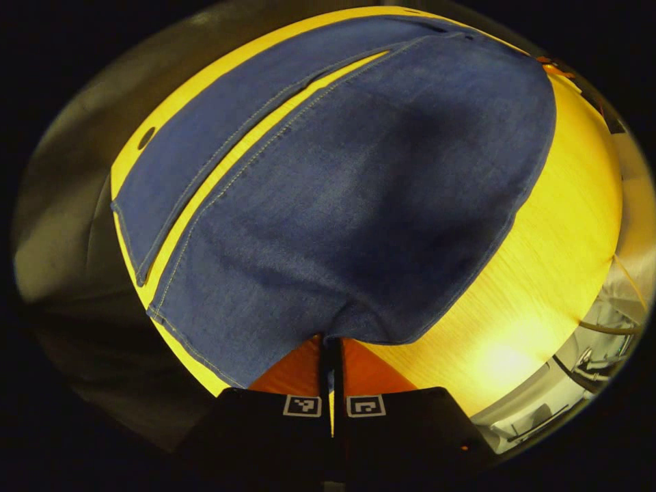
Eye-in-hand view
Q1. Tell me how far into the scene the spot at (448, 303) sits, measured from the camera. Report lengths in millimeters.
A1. 109

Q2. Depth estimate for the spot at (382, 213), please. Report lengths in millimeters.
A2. 121

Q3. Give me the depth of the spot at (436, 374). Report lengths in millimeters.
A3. 112

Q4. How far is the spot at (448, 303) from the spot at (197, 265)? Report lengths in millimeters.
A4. 173

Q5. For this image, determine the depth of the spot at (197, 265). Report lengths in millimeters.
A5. 144

